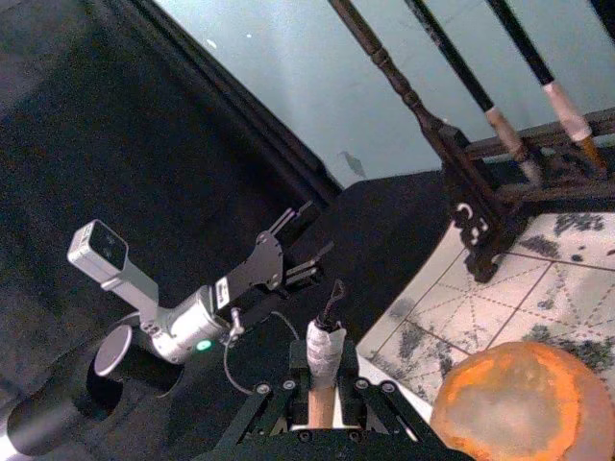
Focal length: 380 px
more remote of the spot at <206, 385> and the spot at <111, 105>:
the spot at <111, 105>
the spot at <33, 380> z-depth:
32 in
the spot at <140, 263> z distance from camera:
34 in
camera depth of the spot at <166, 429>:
25 in
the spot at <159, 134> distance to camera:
34 in
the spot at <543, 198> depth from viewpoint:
11 in
